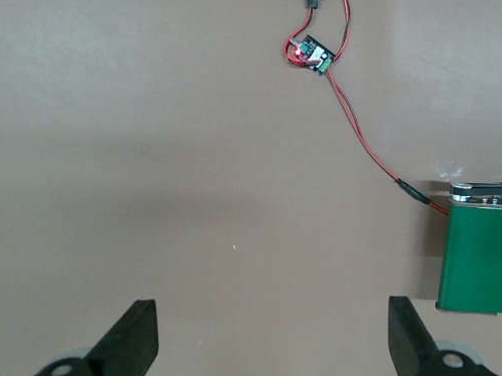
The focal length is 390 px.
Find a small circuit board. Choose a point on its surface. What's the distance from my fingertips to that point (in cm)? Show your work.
Where the fingertips would meet: pixel (275, 307), depth ≈ 16.4 cm
Small circuit board: pixel (311, 49), depth ≈ 54.3 cm
Ahead = object depth - fingertip depth = 54.3 - 16.4 = 37.9 cm
Right of the fingertips ≈ 2.6 cm
Down from the fingertips ≈ -21.5 cm
Straight-line distance = √(ahead² + right² + down²) = √(37.9² + 2.6² + (-21.5)²) = 43.7 cm
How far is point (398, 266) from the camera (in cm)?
60.3
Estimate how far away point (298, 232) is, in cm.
59.5
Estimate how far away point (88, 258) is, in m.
0.603
